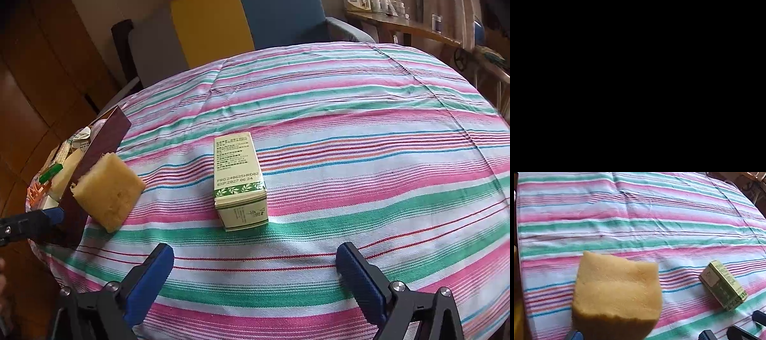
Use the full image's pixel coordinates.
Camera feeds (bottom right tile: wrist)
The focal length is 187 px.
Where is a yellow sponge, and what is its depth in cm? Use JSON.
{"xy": [616, 299], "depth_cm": 15.0}
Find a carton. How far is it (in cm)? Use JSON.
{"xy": [723, 286], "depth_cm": 23.1}
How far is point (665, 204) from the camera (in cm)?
34.4
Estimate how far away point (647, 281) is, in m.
0.167
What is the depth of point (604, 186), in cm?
30.5
